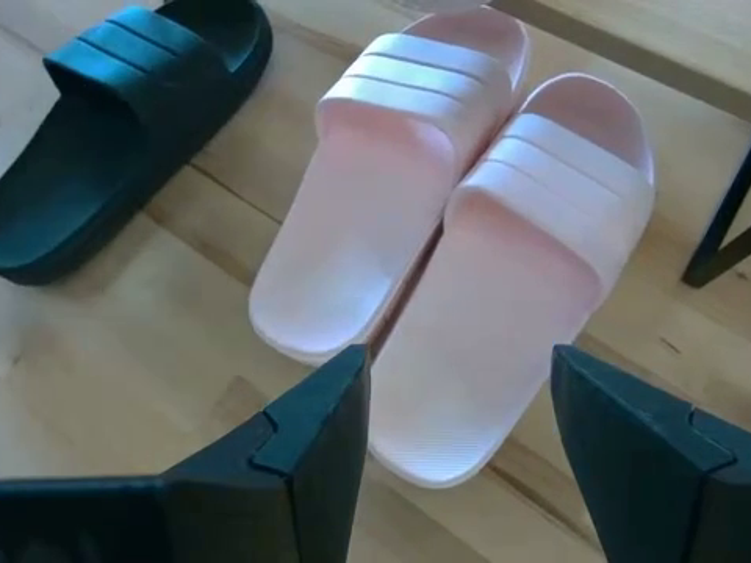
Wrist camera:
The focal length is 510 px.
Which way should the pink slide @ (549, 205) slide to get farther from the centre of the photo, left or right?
right
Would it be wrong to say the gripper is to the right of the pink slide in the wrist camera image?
yes
